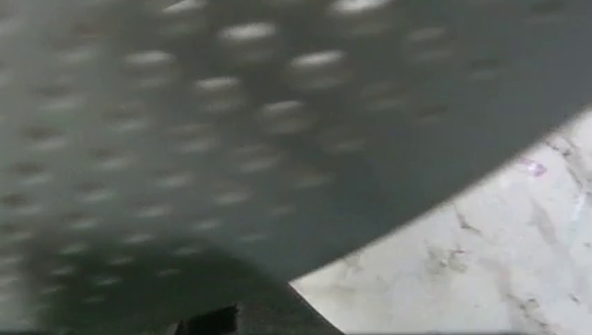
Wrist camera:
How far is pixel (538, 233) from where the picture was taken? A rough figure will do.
About 0.25 m.
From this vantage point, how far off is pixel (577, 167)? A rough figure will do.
It's about 0.25 m away.
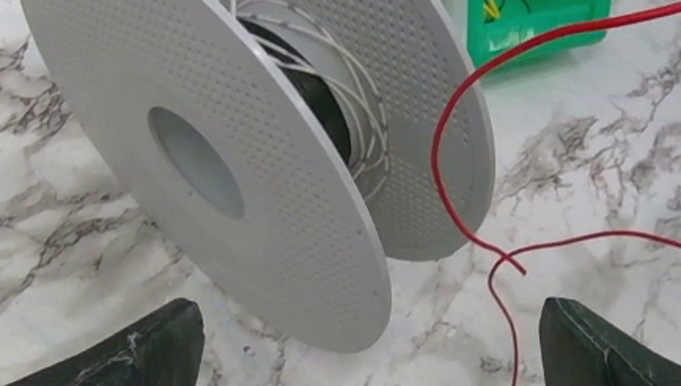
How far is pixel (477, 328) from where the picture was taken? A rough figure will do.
About 0.39 m.
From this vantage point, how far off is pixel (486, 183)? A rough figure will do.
It's about 0.26 m away.
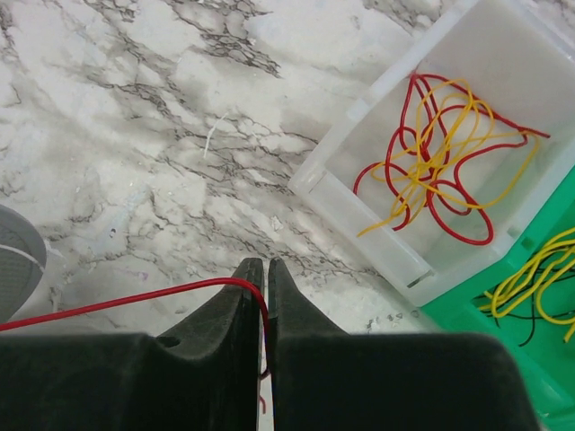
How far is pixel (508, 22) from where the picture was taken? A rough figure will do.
About 0.25 m.
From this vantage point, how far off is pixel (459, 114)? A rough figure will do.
It's about 0.31 m away.
